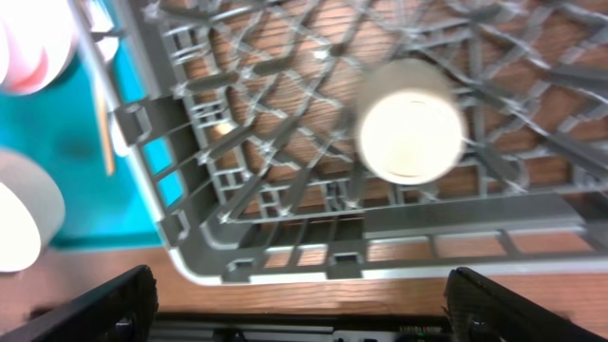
- Left or right of the gripper: the grey dish rack at (226, 234)?
- Left
- Please estimate how far the small white cup at (410, 131) lies ahead of the gripper tips along its pointing axis. Answer in mm.
- 89 millimetres
- How far past the fingertips, in the pointing direction, is the grey dish rack at (226, 234), in mm?
- 194 millimetres
- If the gripper were to line up with the small white cup at (410, 131), would it shift left or right?
- Right
- up/down in my cam frame to face the small white cup at (410, 131)
- Up
